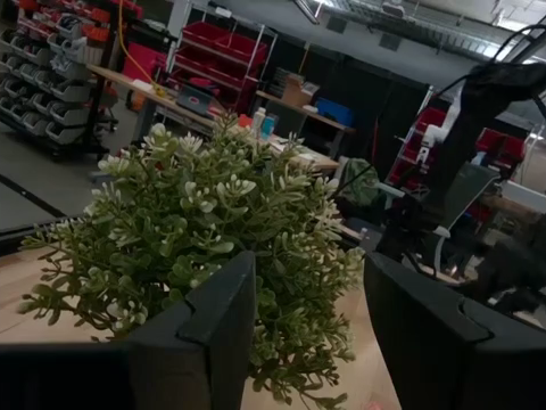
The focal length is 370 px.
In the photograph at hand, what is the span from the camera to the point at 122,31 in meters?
3.165

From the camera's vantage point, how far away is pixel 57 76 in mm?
3306

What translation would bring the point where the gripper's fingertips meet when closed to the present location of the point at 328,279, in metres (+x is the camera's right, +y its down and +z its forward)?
(0.020, 0.022, 0.100)

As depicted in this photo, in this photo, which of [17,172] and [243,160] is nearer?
[243,160]

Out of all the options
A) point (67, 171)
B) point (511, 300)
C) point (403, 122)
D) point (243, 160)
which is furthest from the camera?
point (403, 122)

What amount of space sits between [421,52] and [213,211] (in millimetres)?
5076

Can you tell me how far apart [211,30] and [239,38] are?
414 millimetres

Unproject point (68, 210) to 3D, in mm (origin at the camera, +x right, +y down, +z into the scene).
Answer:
(-1441, 37, 2599)

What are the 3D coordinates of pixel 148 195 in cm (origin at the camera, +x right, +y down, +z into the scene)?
(-6.5, -0.5, 19.2)

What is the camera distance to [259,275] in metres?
0.198

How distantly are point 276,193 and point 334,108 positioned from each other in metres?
4.641

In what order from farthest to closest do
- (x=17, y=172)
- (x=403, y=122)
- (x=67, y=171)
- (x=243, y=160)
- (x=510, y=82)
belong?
(x=403, y=122) > (x=67, y=171) > (x=17, y=172) > (x=510, y=82) > (x=243, y=160)

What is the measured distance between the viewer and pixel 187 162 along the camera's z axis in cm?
19.2

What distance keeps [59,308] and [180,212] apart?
7.6 centimetres

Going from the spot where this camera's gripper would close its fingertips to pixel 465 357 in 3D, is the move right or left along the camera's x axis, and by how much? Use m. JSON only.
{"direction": "right", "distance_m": 0.020}

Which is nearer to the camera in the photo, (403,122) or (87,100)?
(87,100)

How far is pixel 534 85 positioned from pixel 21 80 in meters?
4.161

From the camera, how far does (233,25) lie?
4984 mm

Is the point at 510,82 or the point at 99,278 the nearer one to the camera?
the point at 99,278

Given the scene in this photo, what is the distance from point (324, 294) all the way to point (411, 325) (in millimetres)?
137

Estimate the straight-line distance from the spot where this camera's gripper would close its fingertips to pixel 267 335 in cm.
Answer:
9.3

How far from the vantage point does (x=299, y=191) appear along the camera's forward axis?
19.9 cm

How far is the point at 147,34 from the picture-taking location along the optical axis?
11.086 feet

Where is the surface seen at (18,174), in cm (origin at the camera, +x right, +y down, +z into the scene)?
(-194.8, -23.1, 281.9)

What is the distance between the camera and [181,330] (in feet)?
0.201

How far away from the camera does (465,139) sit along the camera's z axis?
0.651 meters

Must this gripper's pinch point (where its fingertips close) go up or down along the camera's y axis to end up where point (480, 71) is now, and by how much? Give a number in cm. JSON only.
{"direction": "up", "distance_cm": 24.9}
